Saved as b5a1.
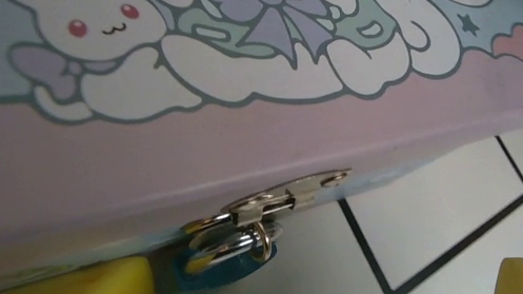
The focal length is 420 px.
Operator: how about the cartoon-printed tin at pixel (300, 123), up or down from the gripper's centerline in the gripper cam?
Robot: up
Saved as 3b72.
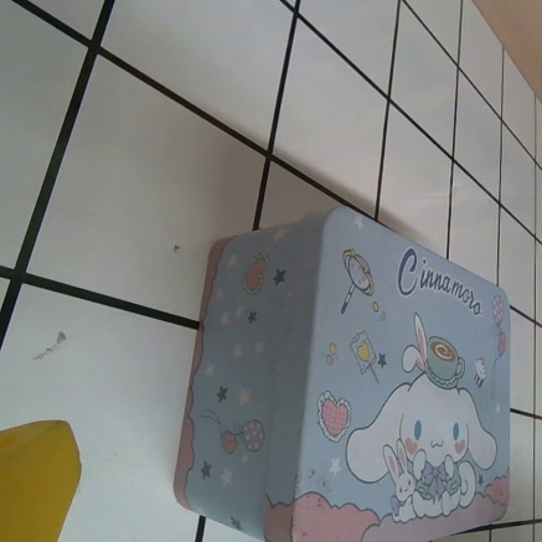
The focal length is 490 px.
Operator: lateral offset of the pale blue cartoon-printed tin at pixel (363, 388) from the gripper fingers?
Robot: 1.8 cm right
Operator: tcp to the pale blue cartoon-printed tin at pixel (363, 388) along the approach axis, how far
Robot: about 7.9 cm
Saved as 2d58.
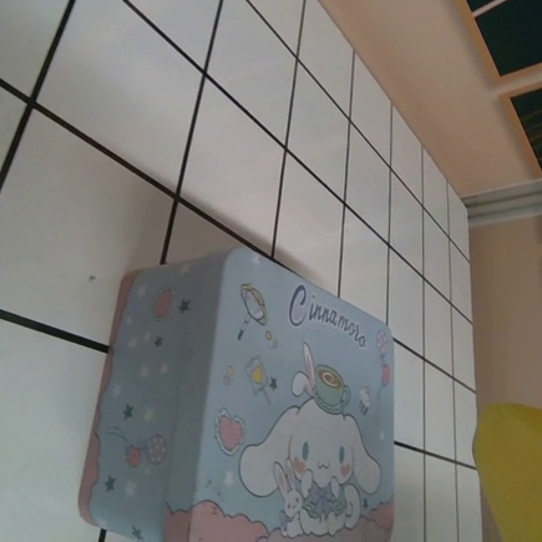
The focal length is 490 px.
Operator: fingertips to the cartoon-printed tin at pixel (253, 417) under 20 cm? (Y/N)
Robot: Y
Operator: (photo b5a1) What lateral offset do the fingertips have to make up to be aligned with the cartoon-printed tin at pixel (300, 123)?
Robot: 0.4 cm left
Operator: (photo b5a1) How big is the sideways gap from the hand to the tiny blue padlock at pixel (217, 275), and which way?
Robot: 2.7 cm left
